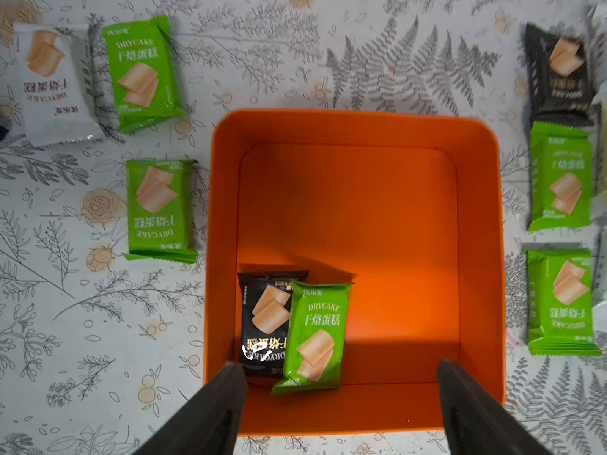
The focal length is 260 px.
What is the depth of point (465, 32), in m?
0.24
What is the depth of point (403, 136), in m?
0.20
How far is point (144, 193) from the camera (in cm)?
19.8
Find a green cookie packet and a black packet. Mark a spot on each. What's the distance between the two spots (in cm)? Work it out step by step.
Green cookie packet: pixel (320, 304), depth ≈ 18.4 cm
Black packet: pixel (264, 346), depth ≈ 19.1 cm
Offset across the image ≈ 5.3 cm
Depth offset = 19.1 - 18.4 = 0.7 cm
Total distance = sqrt(offset across the image^2 + depth offset^2) = sqrt(5.3^2 + 0.7^2) = 5.3 cm
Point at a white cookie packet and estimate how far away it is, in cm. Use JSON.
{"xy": [54, 52], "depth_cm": 19.5}
